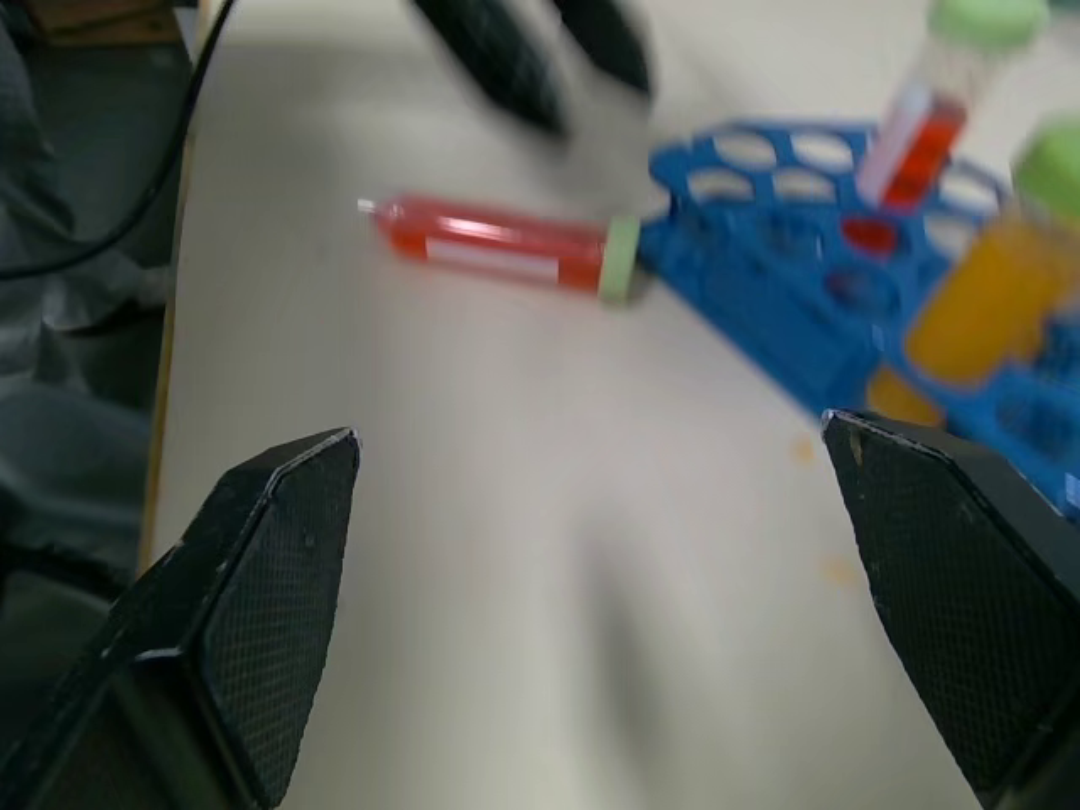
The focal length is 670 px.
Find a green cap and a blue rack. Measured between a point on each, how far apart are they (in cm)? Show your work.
Green cap: at (1048, 167), depth ≈ 16.4 cm
Blue rack: at (815, 279), depth ≈ 23.4 cm
Difference in the image plane ≈ 3.2 cm
Depth difference = 23.4 - 16.4 = 7.0 cm
Straight-line distance = sqrt(difference in the image plane^2 + depth difference^2) = sqrt(3.2^2 + 7.0^2) = 7.7 cm
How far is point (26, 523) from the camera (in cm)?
38.3
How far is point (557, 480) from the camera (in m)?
0.228
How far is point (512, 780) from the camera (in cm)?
17.1
